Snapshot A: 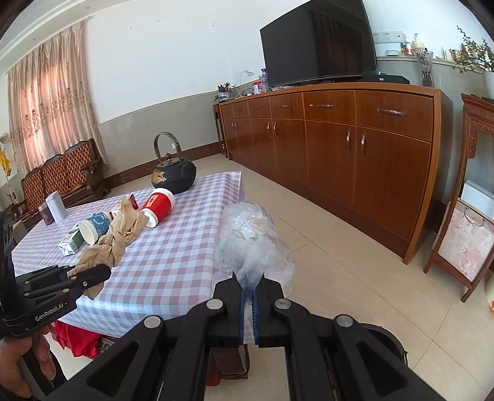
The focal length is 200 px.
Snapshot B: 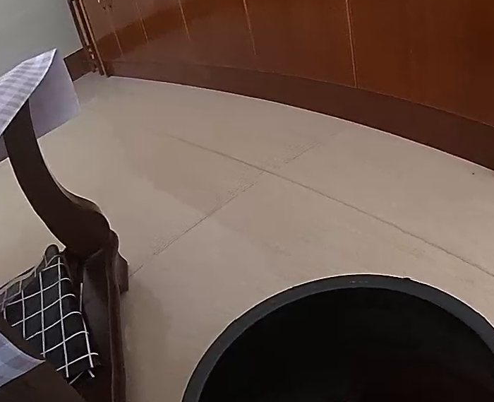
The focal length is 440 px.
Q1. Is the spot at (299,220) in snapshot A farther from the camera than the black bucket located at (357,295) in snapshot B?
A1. yes

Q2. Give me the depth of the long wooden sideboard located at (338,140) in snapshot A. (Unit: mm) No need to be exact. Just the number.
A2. 932

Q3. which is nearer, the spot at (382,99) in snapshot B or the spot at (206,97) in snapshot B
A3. spot at (382,99) in snapshot B

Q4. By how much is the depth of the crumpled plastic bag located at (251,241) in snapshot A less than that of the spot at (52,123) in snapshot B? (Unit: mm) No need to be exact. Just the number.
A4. 574

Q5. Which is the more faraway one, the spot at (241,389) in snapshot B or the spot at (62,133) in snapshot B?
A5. spot at (62,133) in snapshot B

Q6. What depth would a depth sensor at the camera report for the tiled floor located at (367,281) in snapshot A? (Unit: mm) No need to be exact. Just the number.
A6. 684

